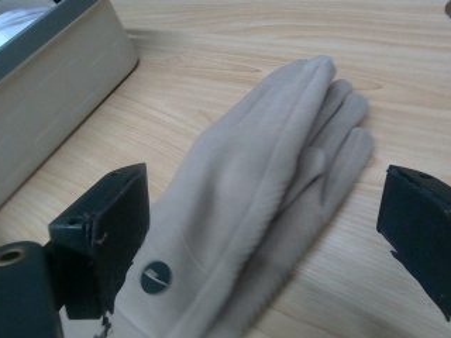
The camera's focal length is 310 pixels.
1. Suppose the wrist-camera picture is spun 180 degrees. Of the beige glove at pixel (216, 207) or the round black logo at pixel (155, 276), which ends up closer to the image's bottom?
the beige glove
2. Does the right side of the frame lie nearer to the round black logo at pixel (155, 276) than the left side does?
no
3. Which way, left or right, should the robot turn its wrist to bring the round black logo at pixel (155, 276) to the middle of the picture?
left
